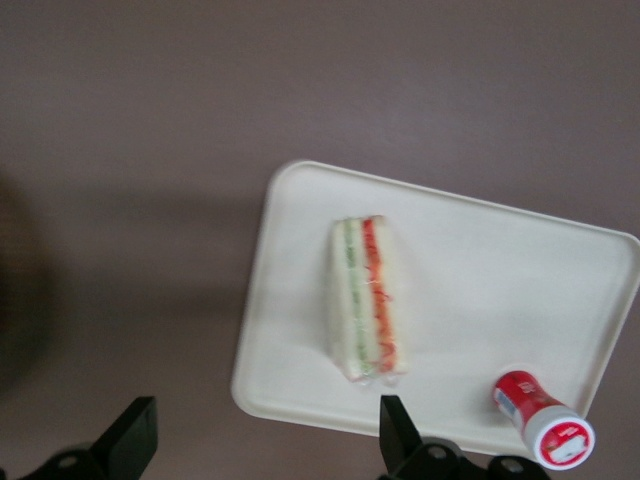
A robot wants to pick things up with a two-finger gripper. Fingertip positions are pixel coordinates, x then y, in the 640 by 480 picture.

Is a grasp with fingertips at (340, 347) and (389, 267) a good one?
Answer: No

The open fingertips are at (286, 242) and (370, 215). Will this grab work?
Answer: No

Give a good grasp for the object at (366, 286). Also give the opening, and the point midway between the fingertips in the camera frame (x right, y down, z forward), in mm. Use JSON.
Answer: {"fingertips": [[329, 306], [398, 304]], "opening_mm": 64, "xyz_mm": [39, 56, 360]}

